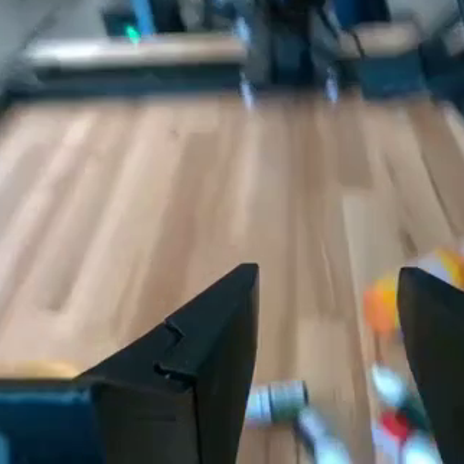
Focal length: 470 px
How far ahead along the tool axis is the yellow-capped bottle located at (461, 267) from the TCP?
206mm.
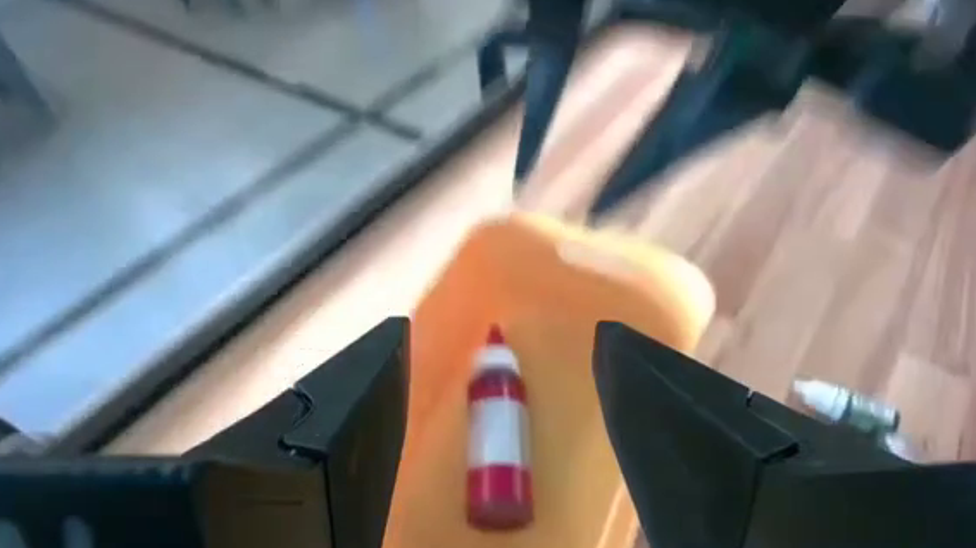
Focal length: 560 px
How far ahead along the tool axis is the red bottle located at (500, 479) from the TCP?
124mm.
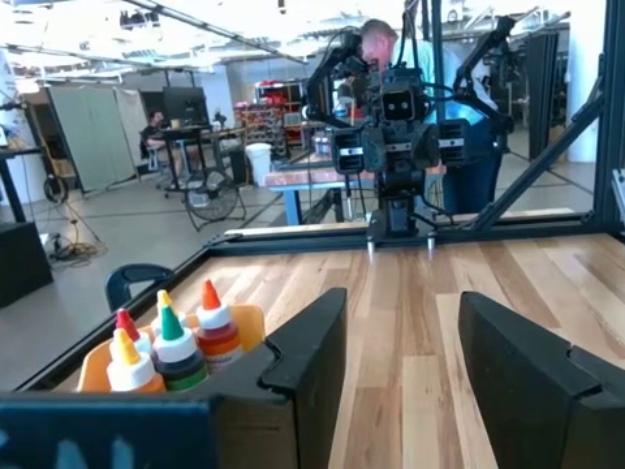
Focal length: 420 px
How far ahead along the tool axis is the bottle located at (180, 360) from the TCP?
169mm.
